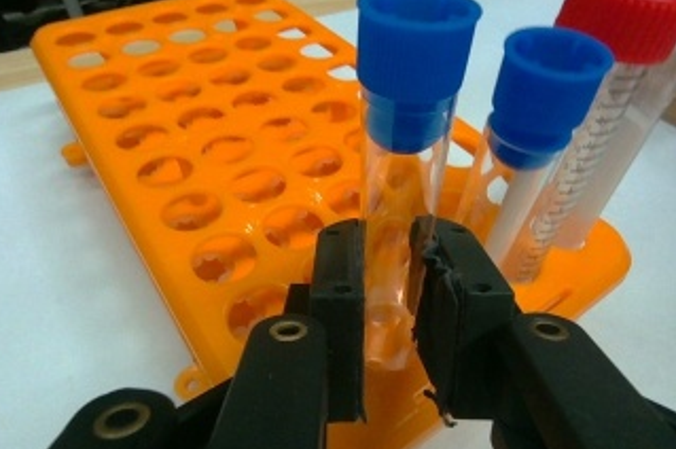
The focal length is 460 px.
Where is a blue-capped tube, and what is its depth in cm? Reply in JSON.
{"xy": [558, 60], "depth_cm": 6.4}
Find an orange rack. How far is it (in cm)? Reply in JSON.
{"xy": [202, 79], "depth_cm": 19.1}
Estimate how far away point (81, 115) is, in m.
0.17
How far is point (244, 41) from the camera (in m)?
0.22
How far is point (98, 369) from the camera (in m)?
0.16
